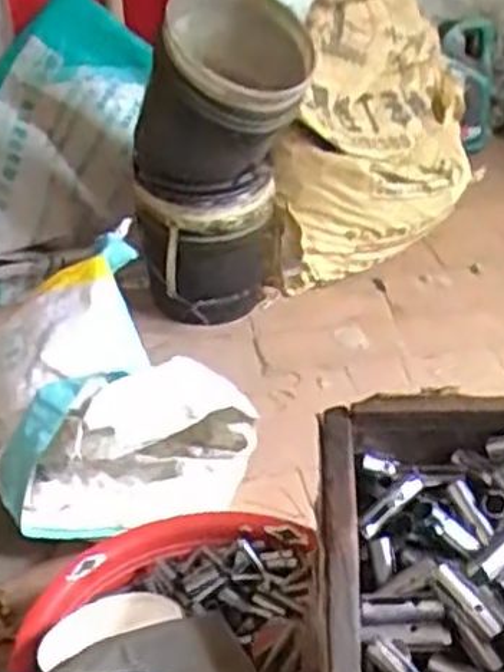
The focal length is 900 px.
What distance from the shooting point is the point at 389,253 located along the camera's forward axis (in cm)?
169.7

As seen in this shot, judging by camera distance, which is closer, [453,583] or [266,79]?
[453,583]

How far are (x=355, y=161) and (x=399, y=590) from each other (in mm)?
1299

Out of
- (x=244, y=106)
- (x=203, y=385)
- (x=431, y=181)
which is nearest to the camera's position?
(x=203, y=385)

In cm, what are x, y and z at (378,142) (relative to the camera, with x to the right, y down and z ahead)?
(24.3, -36.8, 175.0)

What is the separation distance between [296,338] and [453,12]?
1.014m

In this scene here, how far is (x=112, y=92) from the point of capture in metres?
1.599

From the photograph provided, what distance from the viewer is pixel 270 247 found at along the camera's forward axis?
1.590 m

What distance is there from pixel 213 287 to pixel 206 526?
2.144 ft

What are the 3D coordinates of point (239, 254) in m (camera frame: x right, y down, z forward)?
(-0.021, -0.135, 1.538)

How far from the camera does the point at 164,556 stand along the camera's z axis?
0.967 metres

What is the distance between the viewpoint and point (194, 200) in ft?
4.584

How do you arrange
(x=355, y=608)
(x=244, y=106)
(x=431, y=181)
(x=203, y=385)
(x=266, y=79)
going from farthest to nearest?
(x=431, y=181) → (x=266, y=79) → (x=244, y=106) → (x=203, y=385) → (x=355, y=608)

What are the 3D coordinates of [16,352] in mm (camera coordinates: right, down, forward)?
(-270, 20, 1065)

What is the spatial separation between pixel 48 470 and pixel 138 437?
10.6 centimetres

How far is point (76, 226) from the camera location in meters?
1.549

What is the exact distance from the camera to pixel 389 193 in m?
1.625

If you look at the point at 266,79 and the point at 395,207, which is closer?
the point at 266,79

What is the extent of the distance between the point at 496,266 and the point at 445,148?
245 mm

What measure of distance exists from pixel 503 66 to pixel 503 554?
2.061 metres

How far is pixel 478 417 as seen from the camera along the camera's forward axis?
45.6 centimetres

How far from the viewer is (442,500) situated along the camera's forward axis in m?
0.432

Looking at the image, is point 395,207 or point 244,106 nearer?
point 244,106
